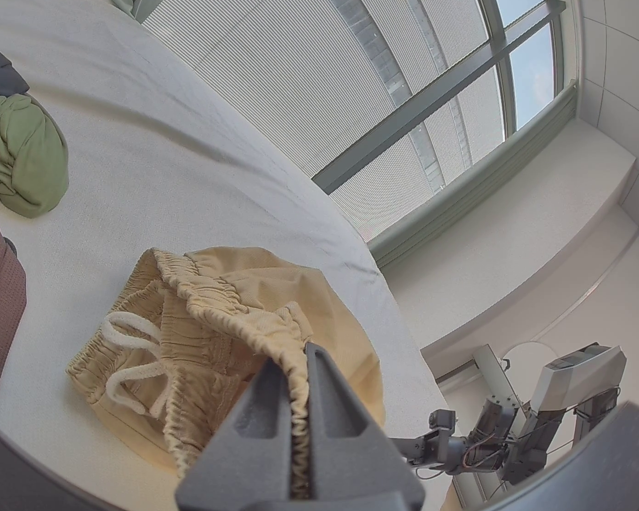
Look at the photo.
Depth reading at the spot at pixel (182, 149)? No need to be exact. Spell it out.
Three hundred sixty-two millimetres
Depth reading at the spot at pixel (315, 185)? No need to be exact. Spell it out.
One thousand three hundred eleven millimetres
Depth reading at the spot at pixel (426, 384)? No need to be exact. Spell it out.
Eight hundred thirty-six millimetres
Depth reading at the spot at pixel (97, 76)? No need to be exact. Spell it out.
Two hundred twenty-five millimetres
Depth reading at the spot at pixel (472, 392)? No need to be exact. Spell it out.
Two thousand forty-seven millimetres
